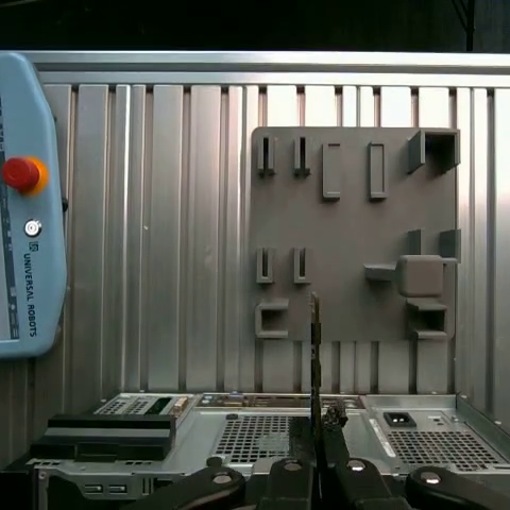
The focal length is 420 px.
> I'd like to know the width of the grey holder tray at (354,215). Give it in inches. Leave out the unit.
8.0
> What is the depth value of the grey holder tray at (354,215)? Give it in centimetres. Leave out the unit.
42.7
